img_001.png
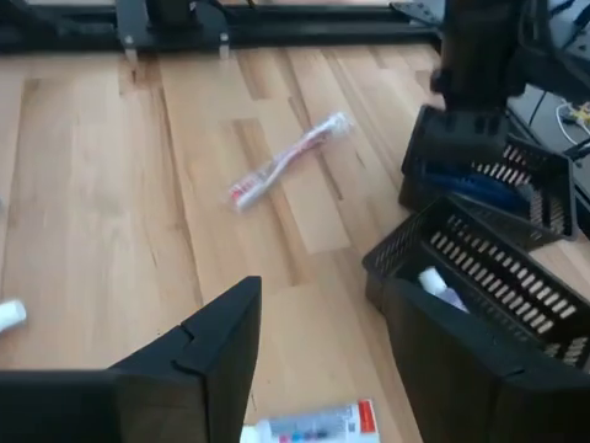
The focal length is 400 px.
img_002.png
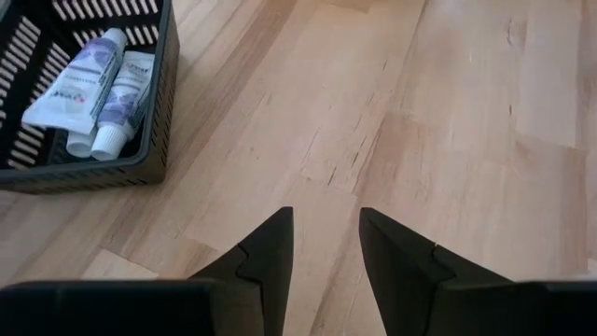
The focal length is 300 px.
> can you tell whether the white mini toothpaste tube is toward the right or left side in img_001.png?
right
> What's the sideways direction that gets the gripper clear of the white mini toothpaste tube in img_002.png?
right
